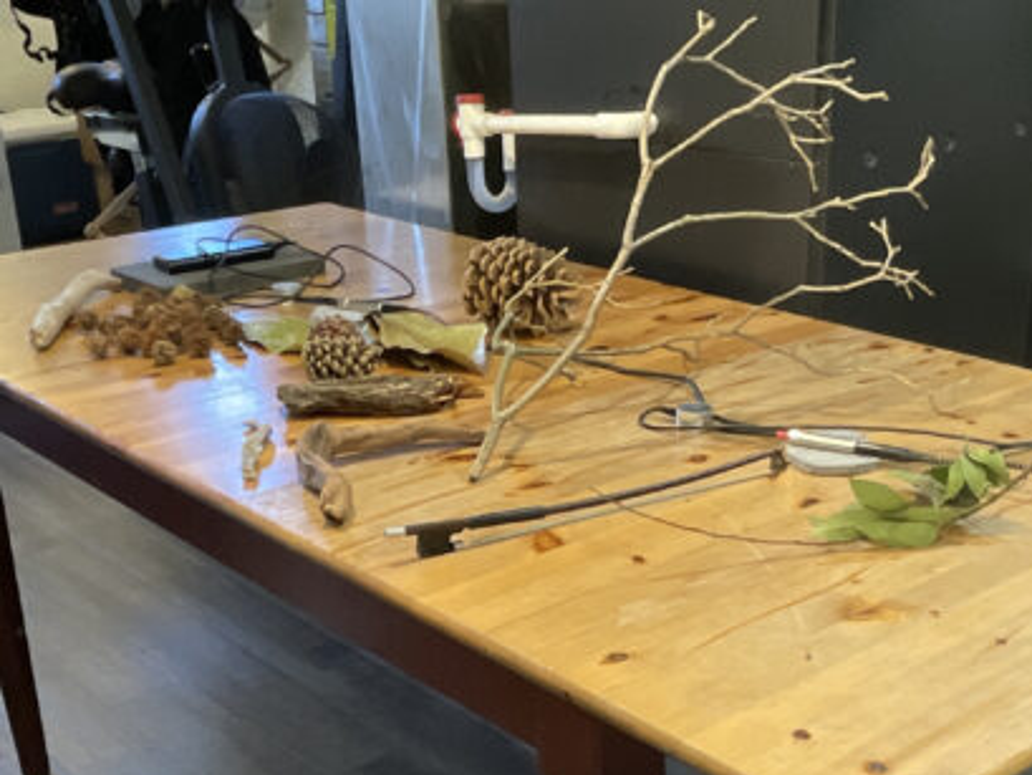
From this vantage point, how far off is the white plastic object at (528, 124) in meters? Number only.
3.44
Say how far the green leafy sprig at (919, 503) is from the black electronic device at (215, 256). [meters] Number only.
1.46
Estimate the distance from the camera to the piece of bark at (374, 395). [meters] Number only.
2.62
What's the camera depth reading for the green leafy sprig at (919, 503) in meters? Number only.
2.32
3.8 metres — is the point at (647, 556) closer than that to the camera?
yes
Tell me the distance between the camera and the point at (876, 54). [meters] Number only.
3.13
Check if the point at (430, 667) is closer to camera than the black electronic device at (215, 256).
yes
